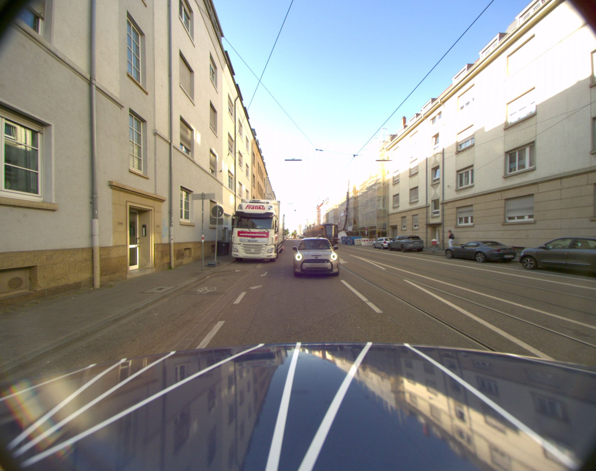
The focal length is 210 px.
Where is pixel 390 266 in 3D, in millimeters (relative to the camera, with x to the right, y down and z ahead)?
(4774, 1510, 10929)

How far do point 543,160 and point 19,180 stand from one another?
2193 cm

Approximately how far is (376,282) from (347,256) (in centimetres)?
869

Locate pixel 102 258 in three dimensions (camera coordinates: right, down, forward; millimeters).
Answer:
(-5489, 584, 5841)

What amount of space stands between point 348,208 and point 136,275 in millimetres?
41601

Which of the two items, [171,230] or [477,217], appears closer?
[171,230]

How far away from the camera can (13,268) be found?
3.96 meters

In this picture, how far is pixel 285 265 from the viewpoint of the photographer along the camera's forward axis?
11.7 meters

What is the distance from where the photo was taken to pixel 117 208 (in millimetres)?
6383

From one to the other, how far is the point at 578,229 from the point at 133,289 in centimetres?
1975

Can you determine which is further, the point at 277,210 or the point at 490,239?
the point at 490,239

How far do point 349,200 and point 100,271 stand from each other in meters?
43.5

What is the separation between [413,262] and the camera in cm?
1272

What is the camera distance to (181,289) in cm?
630

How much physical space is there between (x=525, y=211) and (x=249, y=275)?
56.8 ft

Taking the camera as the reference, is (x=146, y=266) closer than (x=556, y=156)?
Yes

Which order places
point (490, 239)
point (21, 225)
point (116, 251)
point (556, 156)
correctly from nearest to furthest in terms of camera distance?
point (21, 225) < point (116, 251) < point (556, 156) < point (490, 239)

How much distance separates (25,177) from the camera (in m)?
4.33

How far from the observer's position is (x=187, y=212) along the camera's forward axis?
1109 cm

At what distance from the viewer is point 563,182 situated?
1126cm

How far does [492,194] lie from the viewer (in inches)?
599

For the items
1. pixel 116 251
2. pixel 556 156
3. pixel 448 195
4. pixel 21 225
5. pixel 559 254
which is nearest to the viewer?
pixel 21 225

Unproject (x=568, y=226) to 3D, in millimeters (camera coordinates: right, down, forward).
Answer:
(14248, -610, 11086)
